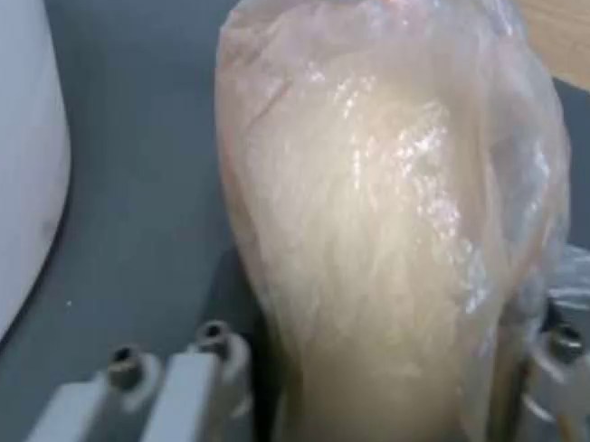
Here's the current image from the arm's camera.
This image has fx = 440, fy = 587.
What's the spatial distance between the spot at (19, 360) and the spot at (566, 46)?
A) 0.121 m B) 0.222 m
B) 0.222 m
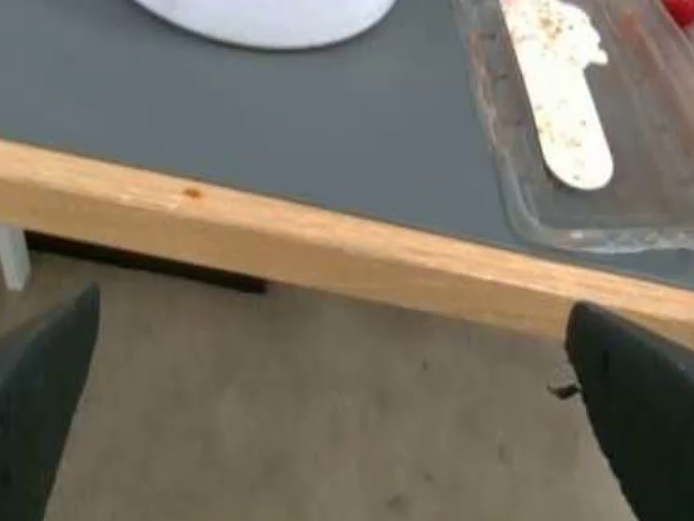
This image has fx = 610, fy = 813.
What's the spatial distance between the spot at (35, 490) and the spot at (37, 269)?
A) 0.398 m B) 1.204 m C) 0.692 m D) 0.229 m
B) 1.204 m
